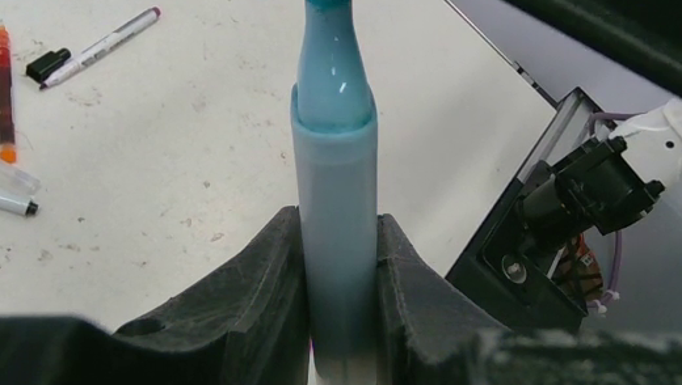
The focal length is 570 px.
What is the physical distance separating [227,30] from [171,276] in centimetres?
25.5

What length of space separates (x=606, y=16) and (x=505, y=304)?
0.495 m

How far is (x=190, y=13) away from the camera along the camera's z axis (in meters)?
0.524

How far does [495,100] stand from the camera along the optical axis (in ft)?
2.299

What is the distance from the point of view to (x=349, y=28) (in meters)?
0.085

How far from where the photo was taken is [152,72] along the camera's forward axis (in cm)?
47.0

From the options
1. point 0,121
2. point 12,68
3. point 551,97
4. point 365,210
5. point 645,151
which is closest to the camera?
point 365,210

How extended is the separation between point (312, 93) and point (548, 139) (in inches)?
26.86

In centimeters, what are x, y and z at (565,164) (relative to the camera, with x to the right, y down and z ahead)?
(21.2, -2.7, 52.6)

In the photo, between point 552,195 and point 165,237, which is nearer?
point 165,237

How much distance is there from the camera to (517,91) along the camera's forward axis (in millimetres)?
739

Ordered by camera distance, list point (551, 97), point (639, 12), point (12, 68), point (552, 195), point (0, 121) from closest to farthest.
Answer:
1. point (639, 12)
2. point (0, 121)
3. point (12, 68)
4. point (552, 195)
5. point (551, 97)

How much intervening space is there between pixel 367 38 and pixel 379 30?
29 mm

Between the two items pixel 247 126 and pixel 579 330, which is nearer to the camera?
pixel 247 126

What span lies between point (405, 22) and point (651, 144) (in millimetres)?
337

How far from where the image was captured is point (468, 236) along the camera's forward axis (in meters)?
0.554

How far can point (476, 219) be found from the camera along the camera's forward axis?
1.876 ft

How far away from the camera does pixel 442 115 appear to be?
63.1cm

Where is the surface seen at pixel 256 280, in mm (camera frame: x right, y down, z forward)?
(-14, 15, 96)

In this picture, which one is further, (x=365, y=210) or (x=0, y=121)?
(x=0, y=121)

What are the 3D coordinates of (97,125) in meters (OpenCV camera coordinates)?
(-0.180, -0.050, 0.423)

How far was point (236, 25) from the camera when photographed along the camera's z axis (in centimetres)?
54.5

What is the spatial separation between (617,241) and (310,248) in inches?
25.62
